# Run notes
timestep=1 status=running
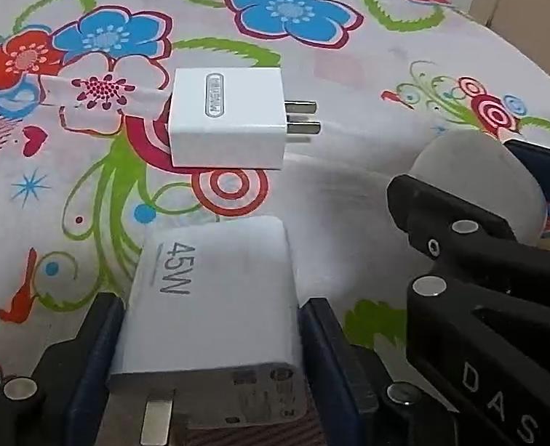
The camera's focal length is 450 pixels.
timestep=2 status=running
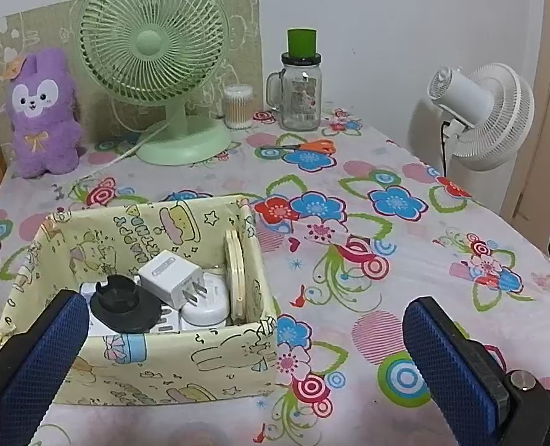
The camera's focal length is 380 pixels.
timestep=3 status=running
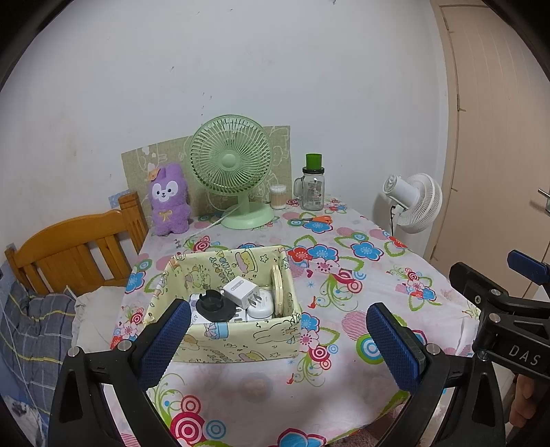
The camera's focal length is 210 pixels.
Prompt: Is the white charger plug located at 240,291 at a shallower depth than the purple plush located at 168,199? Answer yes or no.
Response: Yes.

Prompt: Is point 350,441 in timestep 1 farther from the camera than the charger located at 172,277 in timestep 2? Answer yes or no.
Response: No.

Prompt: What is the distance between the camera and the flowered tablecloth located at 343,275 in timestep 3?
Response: 41.9 centimetres.

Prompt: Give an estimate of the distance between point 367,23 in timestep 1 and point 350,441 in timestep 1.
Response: 24.7 centimetres.

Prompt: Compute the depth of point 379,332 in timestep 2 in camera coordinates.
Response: 33.8 centimetres.

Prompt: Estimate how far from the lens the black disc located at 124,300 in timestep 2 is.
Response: 30.3 centimetres.

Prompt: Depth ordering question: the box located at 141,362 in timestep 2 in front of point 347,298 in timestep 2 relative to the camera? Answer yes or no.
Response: Yes.

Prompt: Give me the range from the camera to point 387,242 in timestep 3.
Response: 51.6 centimetres.

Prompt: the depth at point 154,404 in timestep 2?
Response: 26.9 centimetres.

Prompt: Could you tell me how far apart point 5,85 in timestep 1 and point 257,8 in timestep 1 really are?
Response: 15.8 centimetres.

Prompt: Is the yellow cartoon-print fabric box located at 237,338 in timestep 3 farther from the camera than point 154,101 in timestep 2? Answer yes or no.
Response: No.

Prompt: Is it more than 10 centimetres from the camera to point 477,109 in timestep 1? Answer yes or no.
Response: Yes.

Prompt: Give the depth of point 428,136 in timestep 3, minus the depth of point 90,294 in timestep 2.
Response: 51.9 centimetres.

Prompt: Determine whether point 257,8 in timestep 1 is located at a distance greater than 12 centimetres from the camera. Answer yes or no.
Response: Yes.

